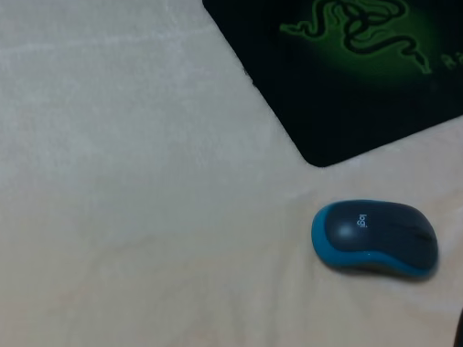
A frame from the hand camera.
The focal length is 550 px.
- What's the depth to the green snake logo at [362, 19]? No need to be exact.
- Approximately 23 inches.
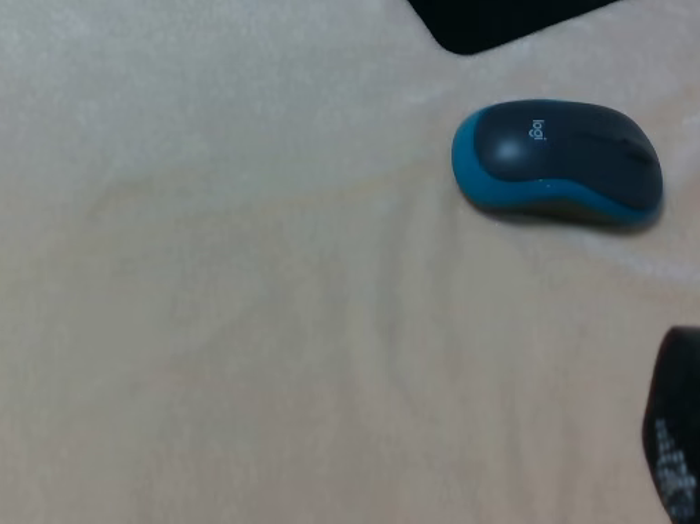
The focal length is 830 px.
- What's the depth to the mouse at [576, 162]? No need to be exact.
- Approximately 15 inches.
